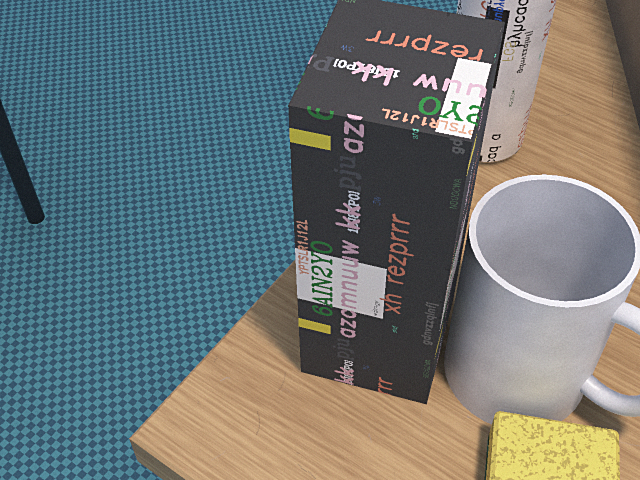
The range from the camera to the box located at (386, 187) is 0.341 metres.
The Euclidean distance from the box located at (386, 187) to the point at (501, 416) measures 0.146 metres.
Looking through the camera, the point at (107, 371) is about 1.286 metres away.
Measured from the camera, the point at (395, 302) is 0.396 metres away.
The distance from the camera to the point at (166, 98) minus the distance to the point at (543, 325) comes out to 1.280 metres.
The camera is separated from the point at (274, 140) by 1.582 metres.
